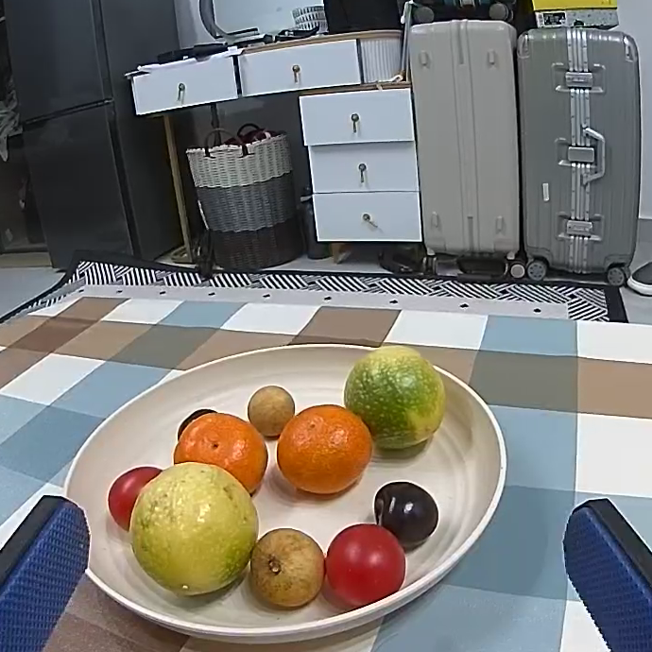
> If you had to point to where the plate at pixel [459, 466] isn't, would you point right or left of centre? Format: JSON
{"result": "left"}
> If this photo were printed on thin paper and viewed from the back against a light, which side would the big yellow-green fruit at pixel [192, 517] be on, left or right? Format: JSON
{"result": "right"}
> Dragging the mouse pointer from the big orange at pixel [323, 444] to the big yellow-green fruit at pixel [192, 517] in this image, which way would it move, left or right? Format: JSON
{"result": "left"}
